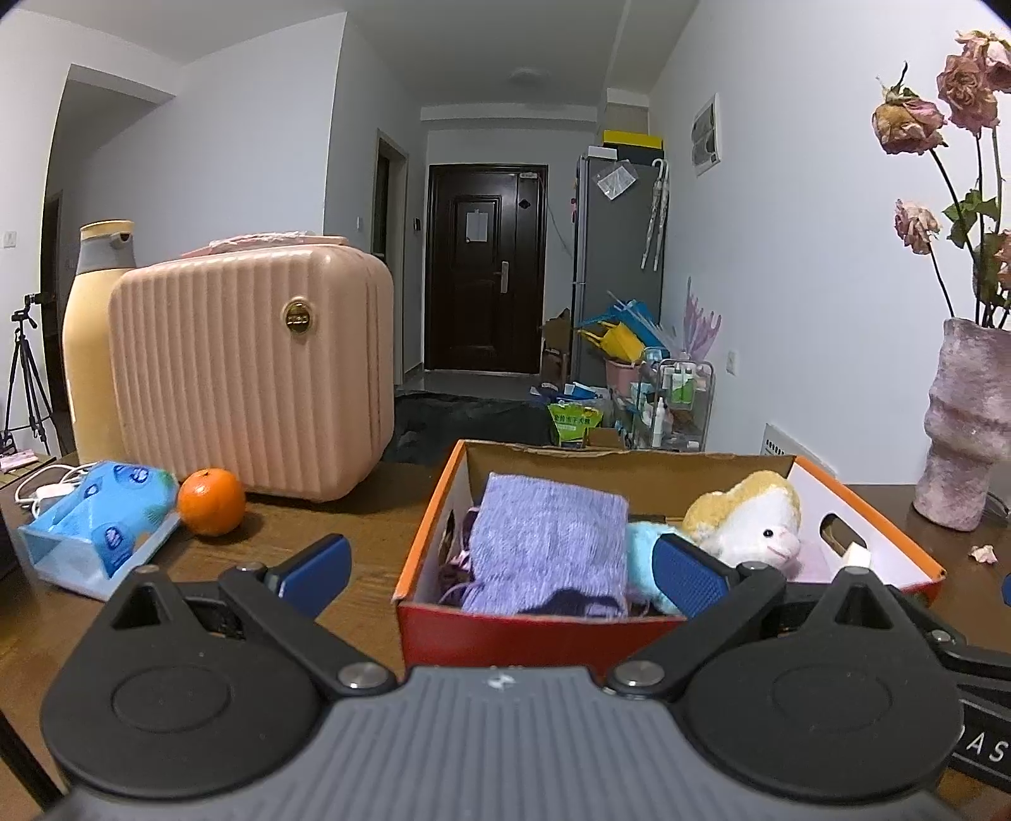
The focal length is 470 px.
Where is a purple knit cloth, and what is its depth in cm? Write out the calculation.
Position in the image: (545, 542)
Endpoints: (470, 541), (626, 557)
Apparent size = sqrt((626 - 470)^2 + (557 - 541)^2) = 157 px
Physical size ≈ 8.3 cm
Distance from the camera = focal length * physical size / apparent size = 470 * 8.3 / 157 = 24.8 cm
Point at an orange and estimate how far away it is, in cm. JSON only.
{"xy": [212, 497], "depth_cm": 33.6}
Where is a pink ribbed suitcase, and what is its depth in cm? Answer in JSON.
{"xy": [254, 363], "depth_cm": 37.0}
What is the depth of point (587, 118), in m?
3.759
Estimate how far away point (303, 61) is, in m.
2.048
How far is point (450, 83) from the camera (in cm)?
332.0
